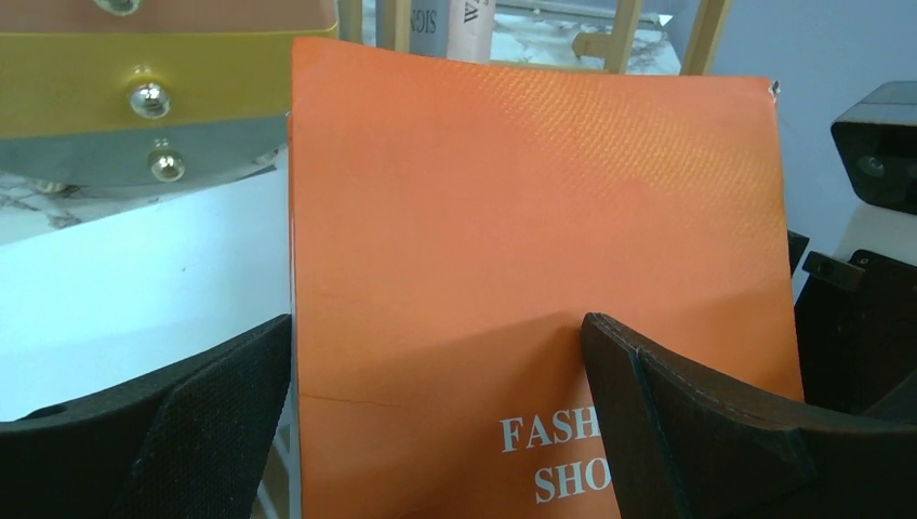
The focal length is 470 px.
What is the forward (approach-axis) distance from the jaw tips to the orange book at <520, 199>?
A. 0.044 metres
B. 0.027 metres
B.
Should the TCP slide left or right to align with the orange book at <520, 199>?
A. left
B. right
B.
